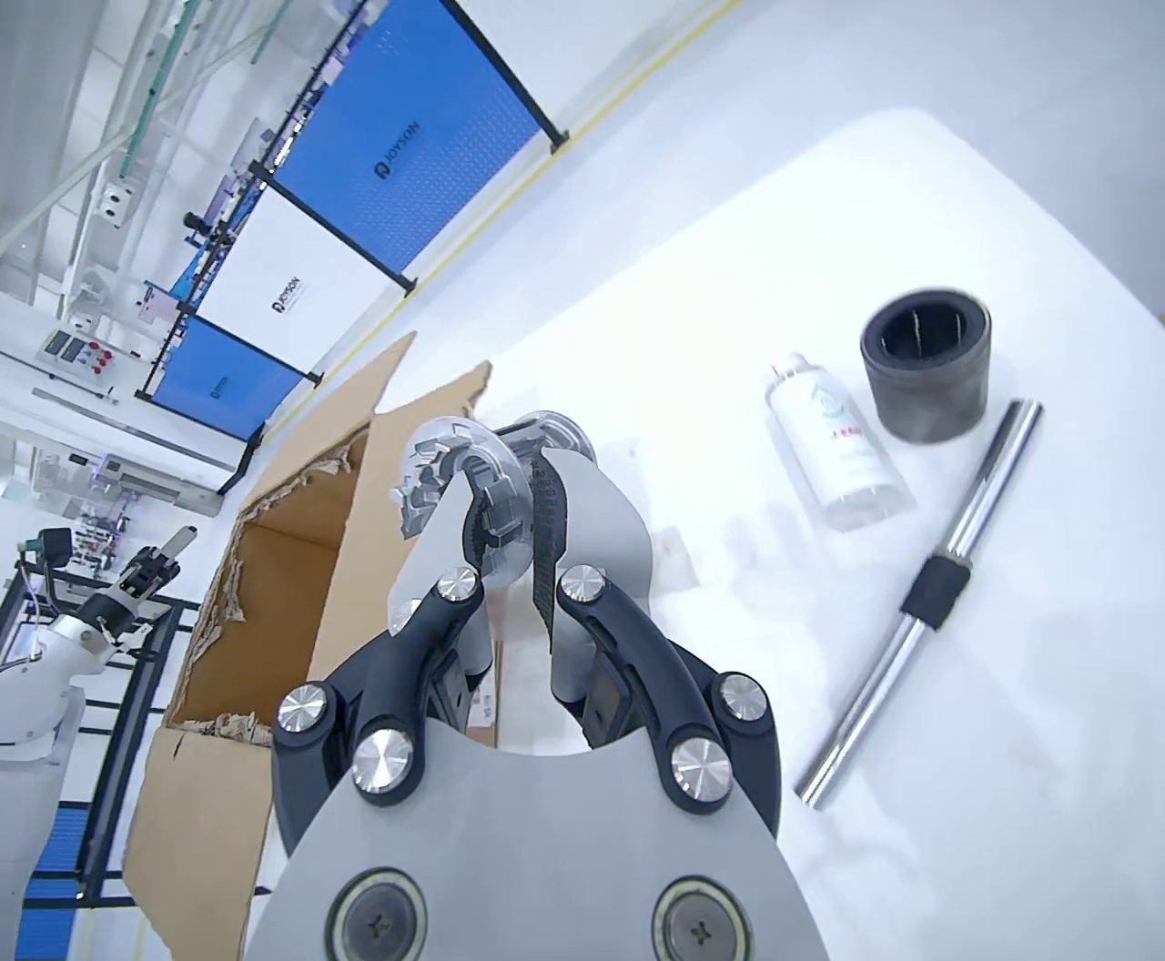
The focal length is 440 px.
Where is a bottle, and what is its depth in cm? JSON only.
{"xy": [836, 446], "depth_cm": 23.0}
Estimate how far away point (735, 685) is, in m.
0.07
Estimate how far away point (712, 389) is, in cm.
34.8
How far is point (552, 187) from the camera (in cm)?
239.4
